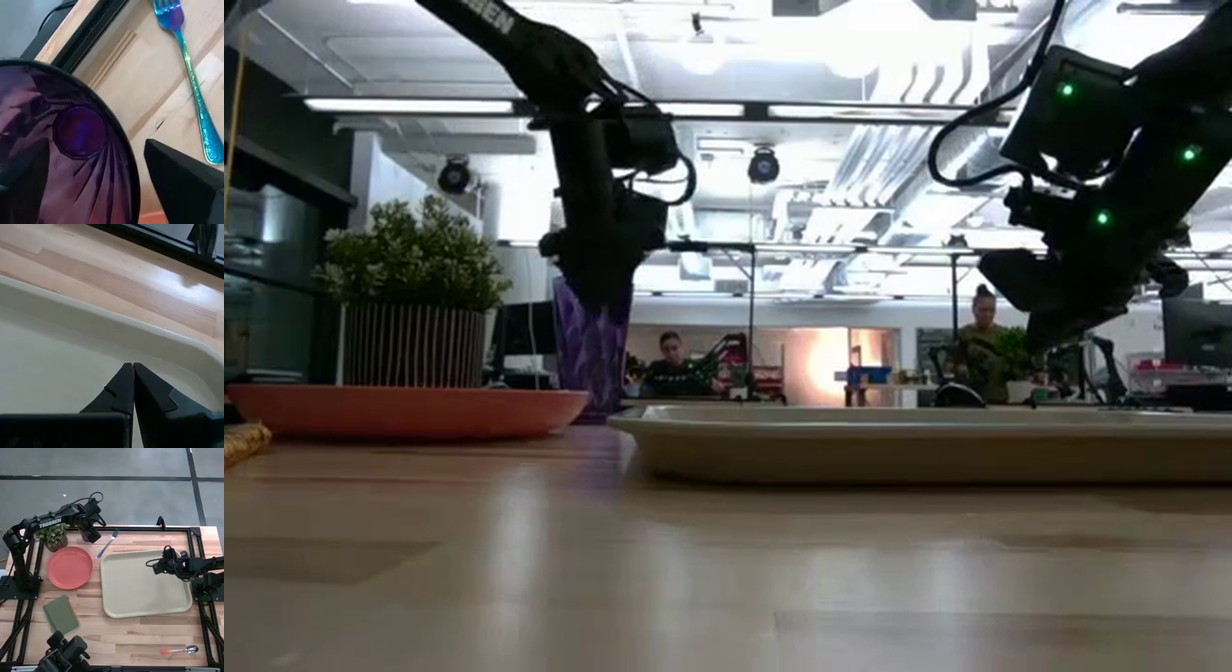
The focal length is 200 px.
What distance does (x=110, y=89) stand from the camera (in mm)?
214

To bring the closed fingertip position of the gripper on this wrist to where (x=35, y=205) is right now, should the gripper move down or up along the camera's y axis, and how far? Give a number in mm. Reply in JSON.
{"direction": "down", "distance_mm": 20}

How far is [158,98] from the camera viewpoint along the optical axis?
8.40 inches

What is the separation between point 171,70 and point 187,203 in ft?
0.519

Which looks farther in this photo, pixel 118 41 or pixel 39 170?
pixel 118 41

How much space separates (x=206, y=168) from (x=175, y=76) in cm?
14.9

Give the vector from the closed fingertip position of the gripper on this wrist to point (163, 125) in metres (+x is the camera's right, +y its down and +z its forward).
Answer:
(0.057, -0.006, 0.105)

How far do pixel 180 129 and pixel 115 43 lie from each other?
109 millimetres

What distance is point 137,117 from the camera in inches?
8.45

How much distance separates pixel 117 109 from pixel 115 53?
5.8 cm

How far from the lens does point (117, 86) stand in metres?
0.214

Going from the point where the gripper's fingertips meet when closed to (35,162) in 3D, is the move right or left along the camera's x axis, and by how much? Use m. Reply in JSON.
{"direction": "left", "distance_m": 0.026}

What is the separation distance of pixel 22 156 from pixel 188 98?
0.584 feet

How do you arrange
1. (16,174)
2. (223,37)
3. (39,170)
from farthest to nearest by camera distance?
(223,37) → (39,170) → (16,174)

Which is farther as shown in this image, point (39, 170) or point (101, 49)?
point (101, 49)

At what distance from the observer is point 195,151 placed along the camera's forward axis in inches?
8.44

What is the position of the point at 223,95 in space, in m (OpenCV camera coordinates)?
(0.107, -0.016, 0.211)

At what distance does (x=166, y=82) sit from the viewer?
0.697 ft

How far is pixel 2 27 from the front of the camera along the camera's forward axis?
0.973 m

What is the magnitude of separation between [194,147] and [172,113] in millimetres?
40

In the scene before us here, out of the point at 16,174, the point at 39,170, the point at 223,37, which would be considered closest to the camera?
the point at 16,174

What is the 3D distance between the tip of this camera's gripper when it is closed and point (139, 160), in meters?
0.116

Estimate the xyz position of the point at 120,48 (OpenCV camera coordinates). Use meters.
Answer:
(0.009, -0.065, 0.212)

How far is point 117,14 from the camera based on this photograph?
208 mm

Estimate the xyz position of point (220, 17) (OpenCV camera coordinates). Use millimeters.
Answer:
(103, -91, 208)

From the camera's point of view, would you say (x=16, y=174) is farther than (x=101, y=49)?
No

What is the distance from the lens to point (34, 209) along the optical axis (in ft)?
0.262
